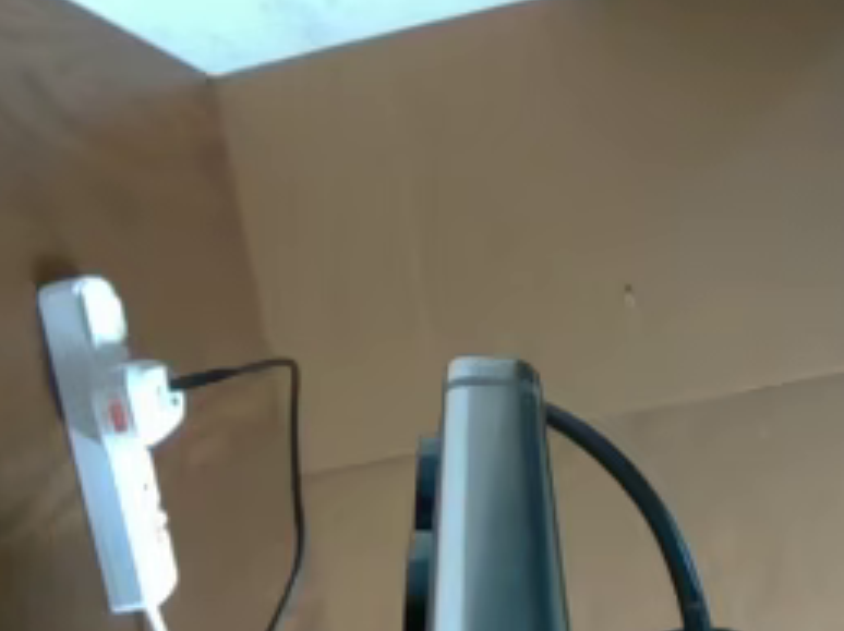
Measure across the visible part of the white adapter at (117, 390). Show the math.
Real size ≈ 21.0 cm
Opposite edges: (89, 277), (169, 597)
Apparent size = √((169 − 89)² + (597 − 277)²) = 330 px
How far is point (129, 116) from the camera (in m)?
0.833
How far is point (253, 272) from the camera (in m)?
1.067
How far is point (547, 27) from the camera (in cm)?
101.0
